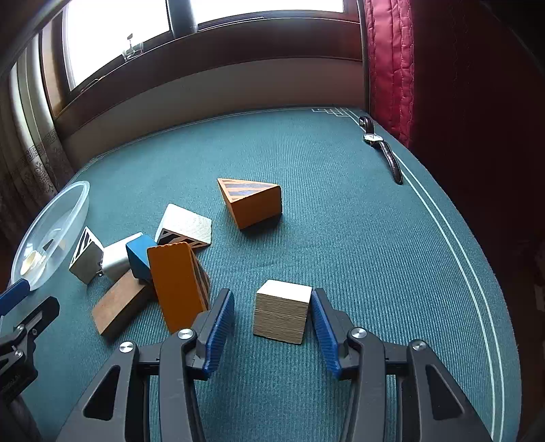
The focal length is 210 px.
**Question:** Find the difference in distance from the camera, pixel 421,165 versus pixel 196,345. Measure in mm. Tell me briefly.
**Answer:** Pixel 421,165 is 142 mm farther back.

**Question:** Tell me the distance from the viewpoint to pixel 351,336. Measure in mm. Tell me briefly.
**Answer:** Its depth is about 73 mm.

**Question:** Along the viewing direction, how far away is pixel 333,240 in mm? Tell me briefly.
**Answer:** That's 154 mm.

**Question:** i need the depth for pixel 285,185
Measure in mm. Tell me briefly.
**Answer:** The camera is 203 mm from pixel 285,185.

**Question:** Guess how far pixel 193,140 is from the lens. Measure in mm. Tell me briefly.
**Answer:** Roughly 315 mm from the viewpoint.

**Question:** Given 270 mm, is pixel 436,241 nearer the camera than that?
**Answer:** Yes

